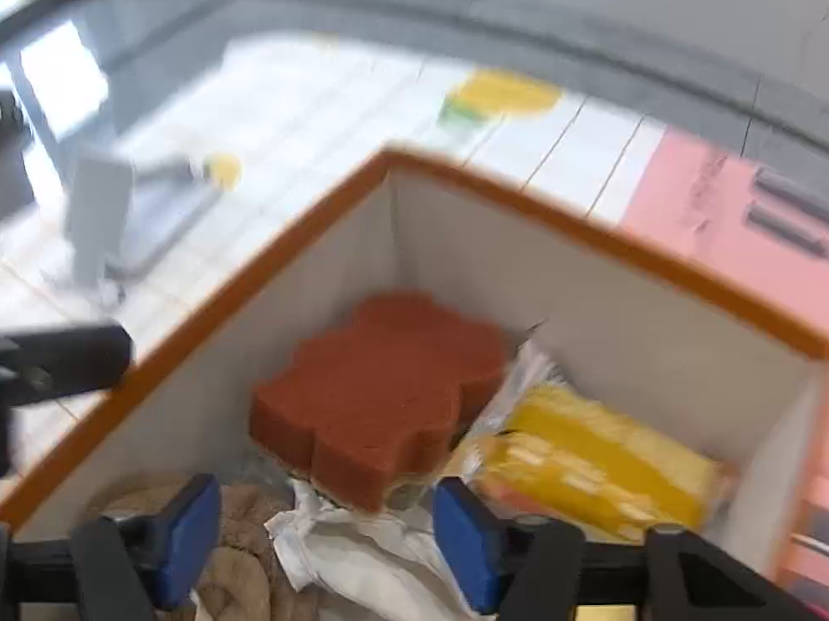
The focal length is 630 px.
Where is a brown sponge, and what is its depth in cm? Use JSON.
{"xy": [369, 404], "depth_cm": 23.4}
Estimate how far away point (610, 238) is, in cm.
22.3
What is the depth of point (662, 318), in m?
0.22
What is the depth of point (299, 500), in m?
0.23
